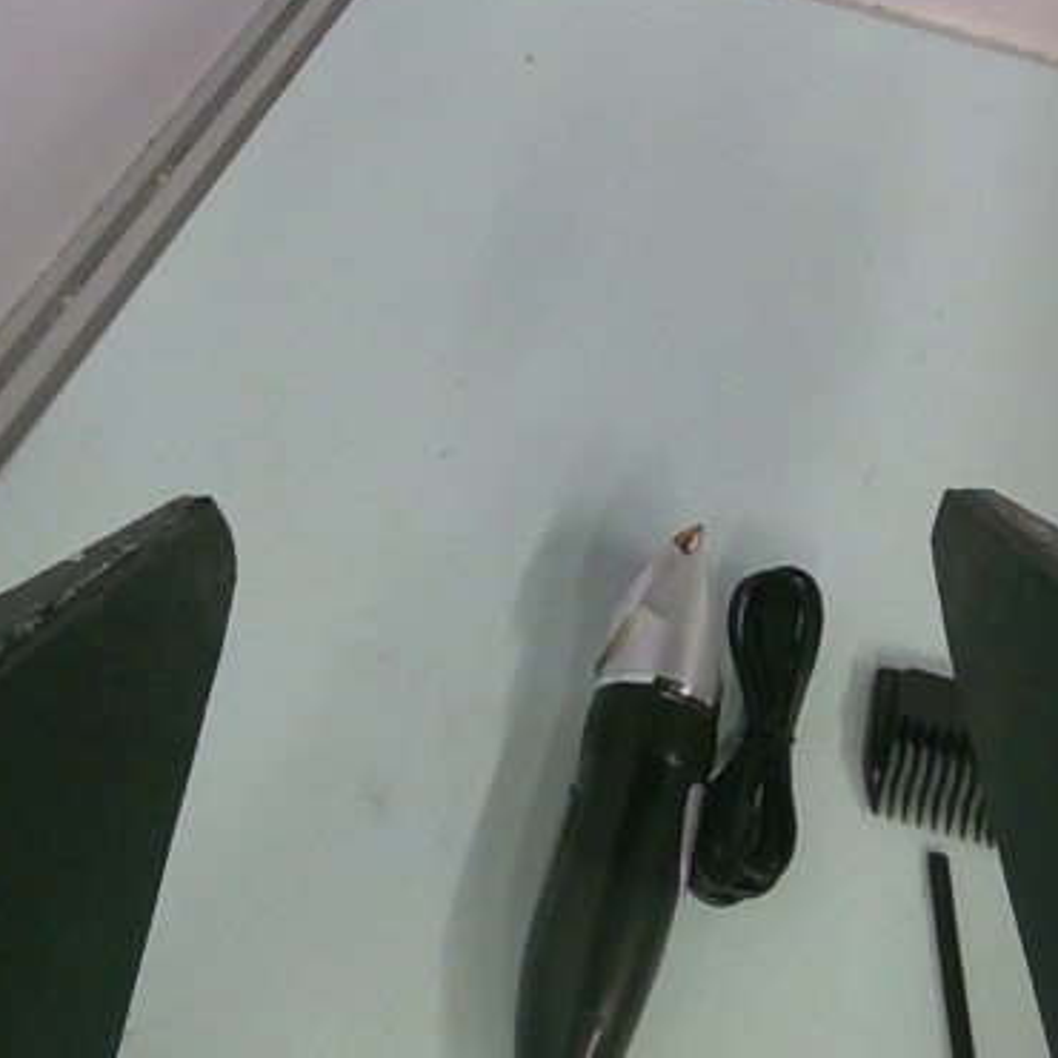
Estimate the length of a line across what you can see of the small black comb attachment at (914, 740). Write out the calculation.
Actual span: about 5.0 cm
Edge pixels: (899, 669), (932, 826)
Span in the image = sqrt((932 - 899)^2 + (826 - 669)^2) = 160 px
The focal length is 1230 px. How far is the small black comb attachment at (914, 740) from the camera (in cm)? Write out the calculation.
Depth = focal length * actual span / span in the image = 1230 * 5.0 / 160 = 38.4 cm
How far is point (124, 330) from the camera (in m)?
0.47
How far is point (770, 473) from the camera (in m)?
0.47
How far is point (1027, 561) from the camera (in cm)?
11.9
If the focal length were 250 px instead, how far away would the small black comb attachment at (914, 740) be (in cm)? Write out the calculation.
Depth = focal length * actual span / span in the image = 250 * 5.0 / 160 = 7.8 cm
